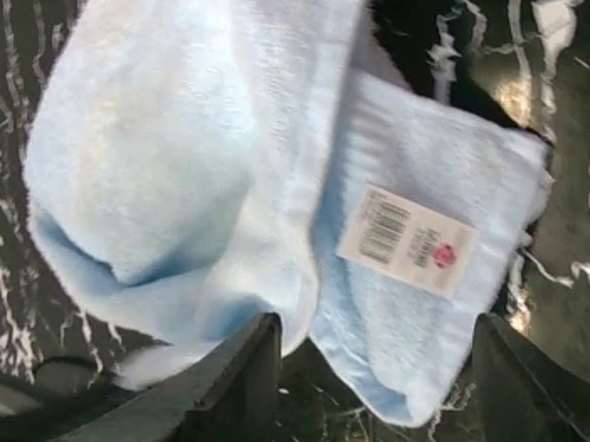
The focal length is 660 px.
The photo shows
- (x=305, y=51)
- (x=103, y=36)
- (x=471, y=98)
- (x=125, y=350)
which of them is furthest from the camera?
(x=125, y=350)

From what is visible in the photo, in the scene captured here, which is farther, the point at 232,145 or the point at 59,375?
the point at 59,375

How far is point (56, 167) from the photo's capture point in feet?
1.23

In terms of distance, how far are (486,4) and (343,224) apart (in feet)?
0.33

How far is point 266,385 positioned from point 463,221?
14.0cm

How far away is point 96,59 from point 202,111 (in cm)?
8.6

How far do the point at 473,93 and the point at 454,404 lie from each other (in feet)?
0.47

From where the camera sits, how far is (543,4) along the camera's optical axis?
234 mm

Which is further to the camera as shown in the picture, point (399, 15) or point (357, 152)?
point (399, 15)

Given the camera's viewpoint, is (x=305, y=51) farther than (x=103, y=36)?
No

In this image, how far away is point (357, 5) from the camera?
0.23m

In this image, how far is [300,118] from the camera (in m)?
0.24

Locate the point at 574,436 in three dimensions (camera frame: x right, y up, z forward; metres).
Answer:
(0.034, -0.026, 0.076)

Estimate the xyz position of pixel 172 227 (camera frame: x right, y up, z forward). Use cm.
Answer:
(-6.2, -0.4, 34.9)

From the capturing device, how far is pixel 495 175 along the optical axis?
24.6cm

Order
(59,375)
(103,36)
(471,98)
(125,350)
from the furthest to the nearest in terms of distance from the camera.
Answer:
(59,375) > (125,350) > (103,36) > (471,98)

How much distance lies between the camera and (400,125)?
0.25 meters

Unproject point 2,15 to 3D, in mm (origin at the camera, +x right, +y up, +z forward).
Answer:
(-187, 132, 455)

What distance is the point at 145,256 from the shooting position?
0.36 meters

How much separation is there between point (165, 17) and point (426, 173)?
0.14m

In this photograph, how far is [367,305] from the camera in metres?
0.26

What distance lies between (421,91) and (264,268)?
0.326 feet

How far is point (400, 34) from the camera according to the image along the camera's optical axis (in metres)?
0.28
